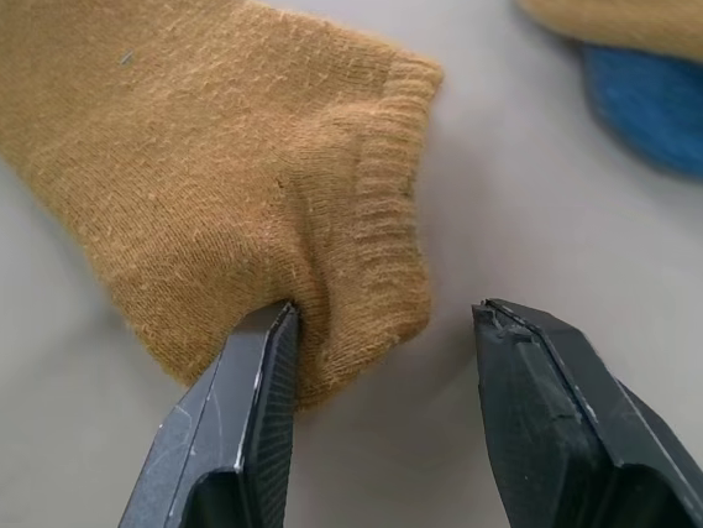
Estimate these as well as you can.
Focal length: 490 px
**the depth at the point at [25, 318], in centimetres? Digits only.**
10.8

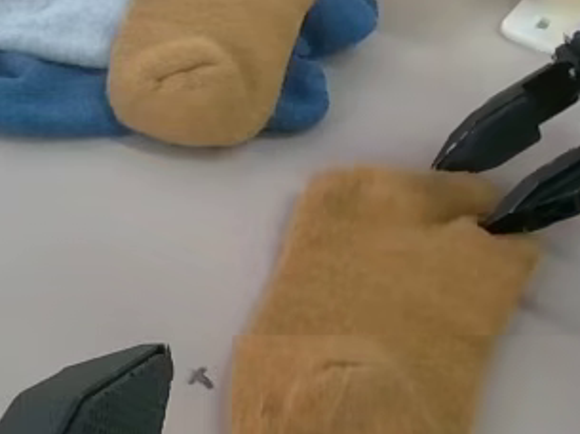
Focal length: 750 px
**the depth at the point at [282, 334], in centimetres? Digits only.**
22.3

